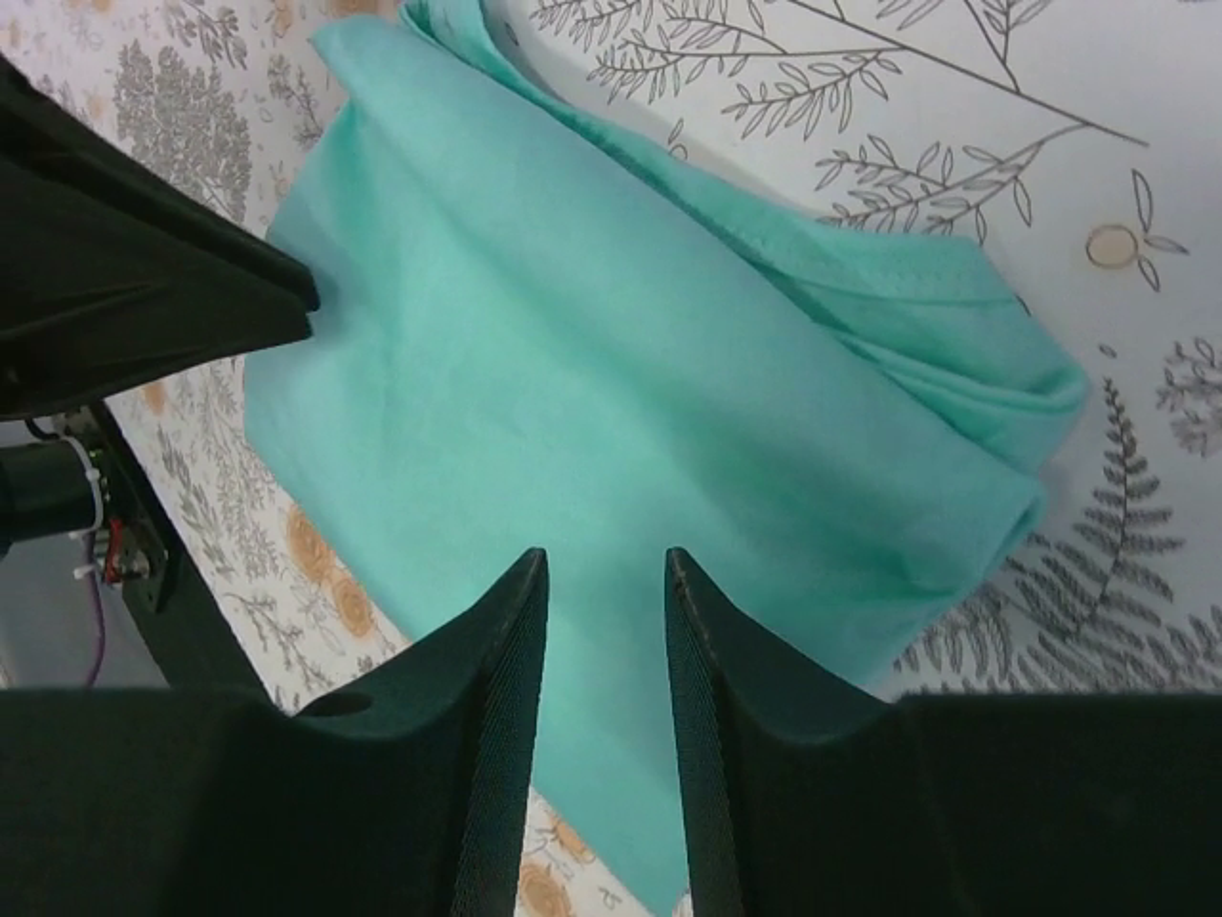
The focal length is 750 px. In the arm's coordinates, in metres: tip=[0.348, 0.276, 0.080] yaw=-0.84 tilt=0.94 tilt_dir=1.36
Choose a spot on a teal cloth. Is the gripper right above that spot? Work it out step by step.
Teal cloth: pixel (587, 352)
Spot straight below the gripper: (709, 526)
Error right in the image ≈ -0.035 m
Error up in the image ≈ 0.041 m
Image right, in the arm's axes = (cos(yaw), sin(yaw)) = (cos(-0.84), sin(-0.84)) = (0.667, -0.745)
Image up, in the arm's axes = (-sin(yaw), cos(yaw)) = (0.745, 0.667)
Move = error right × image right + error up × image up = -0.035 × (0.667, -0.745) + 0.041 × (0.745, 0.667) = (0.007, 0.053) m
New position = tip + move = (0.348, 0.276) + (0.007, 0.053) = (0.355, 0.329) m
Length of the move = √(0.007² + 0.053²) = 0.053 m
Lined up (within 0.02 m)? 0.053 ≥ 0.02, so no
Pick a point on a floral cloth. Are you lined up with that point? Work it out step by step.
Floral cloth: pixel (1033, 128)
Spot straight below the gripper: (709, 526)
Error right in the image ≈ 0.059 m
Error up in the image ≈ 0.085 m
Image right, in the arm's axes = (cos(yaw), sin(yaw)) = (cos(-0.84), sin(-0.84)) = (0.667, -0.745)
Image up, in the arm's axes = (-sin(yaw), cos(yaw)) = (0.745, 0.667)
Move = error right × image right + error up × image up = 0.059 × (0.667, -0.745) + 0.085 × (0.745, 0.667) = (0.103, 0.013) m
New position = tip + move = (0.348, 0.276) + (0.103, 0.013) = (0.451, 0.289) m
Length of the move = √(0.103² + 0.013²) = 0.104 m
Lined up (within 0.02 m)? 0.104 ≥ 0.02, so no
